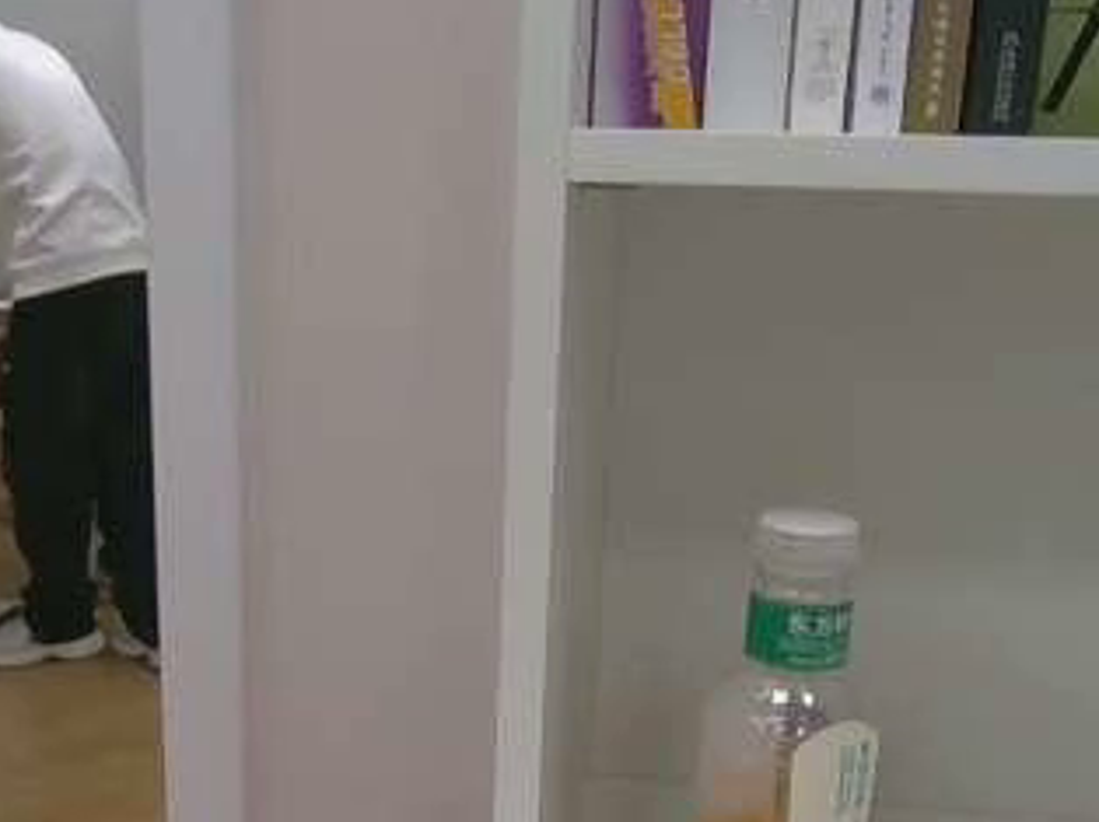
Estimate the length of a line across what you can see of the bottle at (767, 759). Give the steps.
Real size: about 6.7 cm
Edges: (703, 753), (873, 769)
Size in the image = sqrt((873 - 703)^2 + (769 - 753)^2) = 171 px
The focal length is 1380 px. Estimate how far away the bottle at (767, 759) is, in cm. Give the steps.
Distance = focal length * real size / size in the image = 1380 * 6.7 / 171 = 54.1 cm
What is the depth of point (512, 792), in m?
0.548
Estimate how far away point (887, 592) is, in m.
0.735
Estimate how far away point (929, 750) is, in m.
0.754
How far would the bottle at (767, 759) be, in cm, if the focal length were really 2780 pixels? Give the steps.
Distance = focal length * real size / size in the image = 2780 * 6.7 / 171 = 108.9 cm
